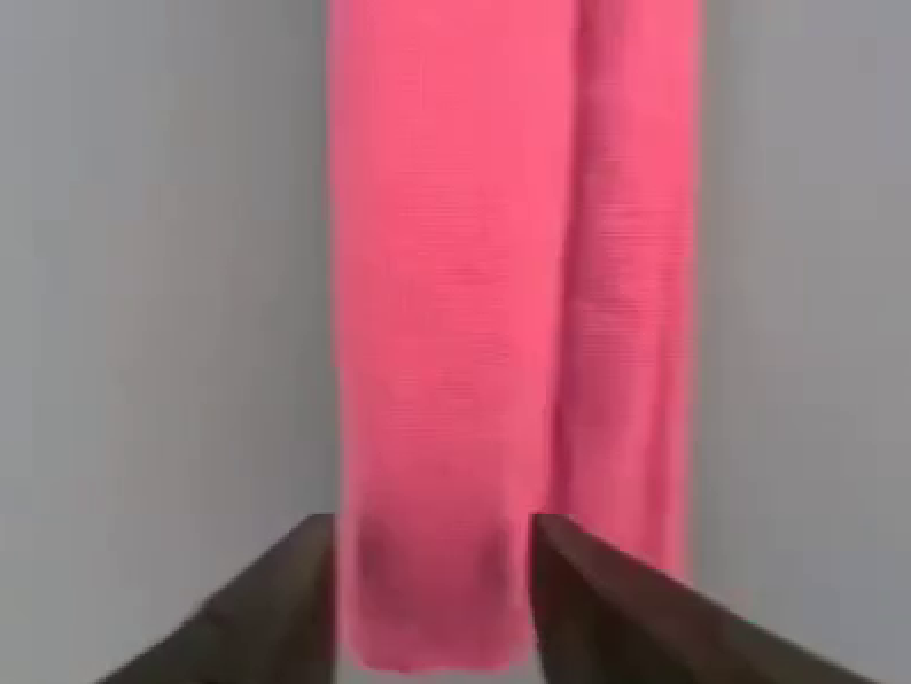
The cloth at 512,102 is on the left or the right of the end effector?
right
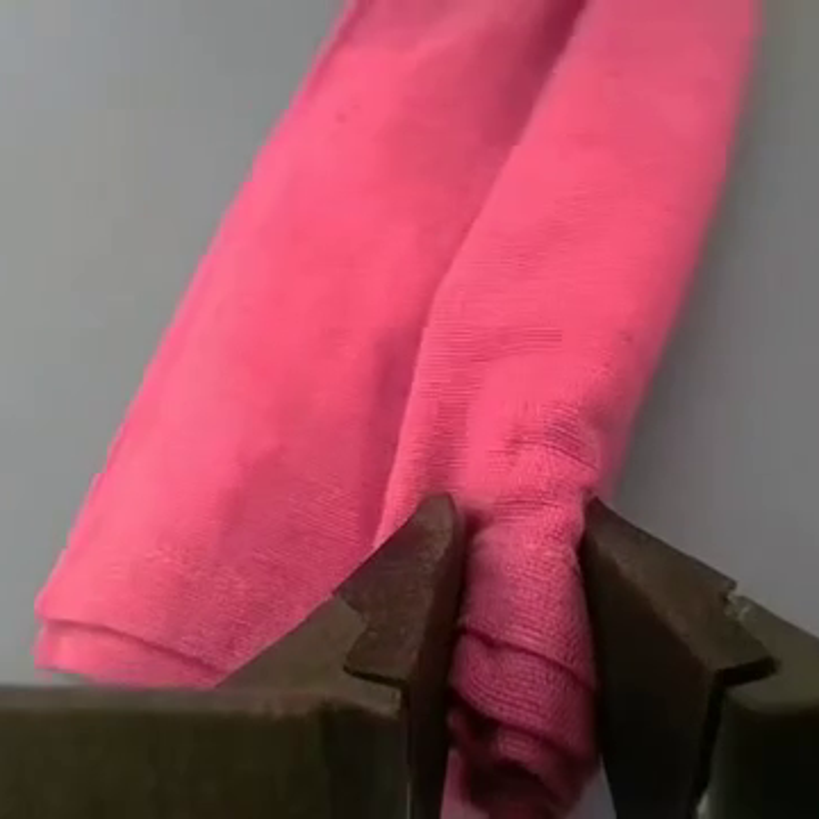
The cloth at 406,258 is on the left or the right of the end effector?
left
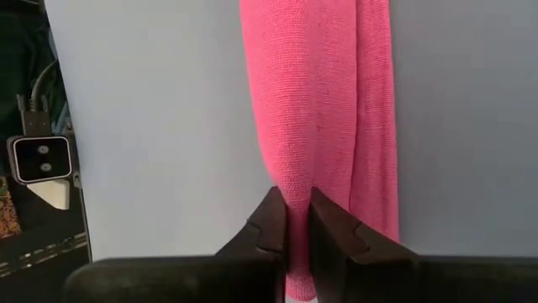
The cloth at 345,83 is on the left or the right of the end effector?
right
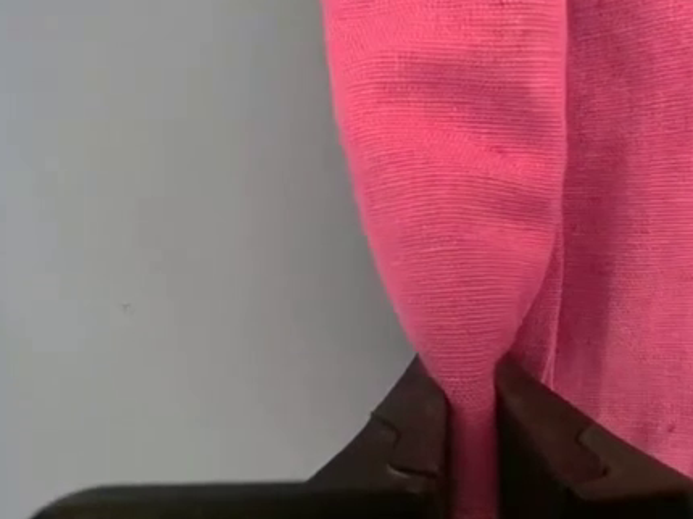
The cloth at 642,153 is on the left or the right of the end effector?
right
